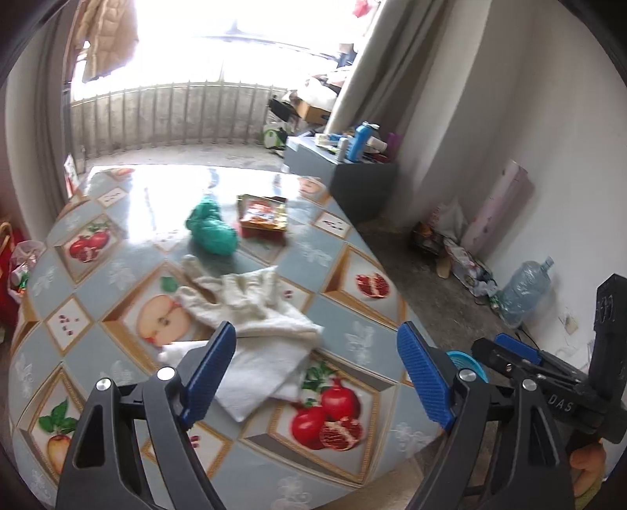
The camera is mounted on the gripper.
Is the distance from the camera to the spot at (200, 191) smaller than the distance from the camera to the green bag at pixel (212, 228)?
nope
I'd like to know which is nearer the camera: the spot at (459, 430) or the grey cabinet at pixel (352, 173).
It's the spot at (459, 430).
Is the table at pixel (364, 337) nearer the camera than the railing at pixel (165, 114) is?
yep
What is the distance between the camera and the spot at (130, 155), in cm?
Looks like 150 centimeters.
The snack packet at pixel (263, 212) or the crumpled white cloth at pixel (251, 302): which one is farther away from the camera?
I'd go with the snack packet.
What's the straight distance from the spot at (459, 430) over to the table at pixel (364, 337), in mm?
Around 250 millimeters.
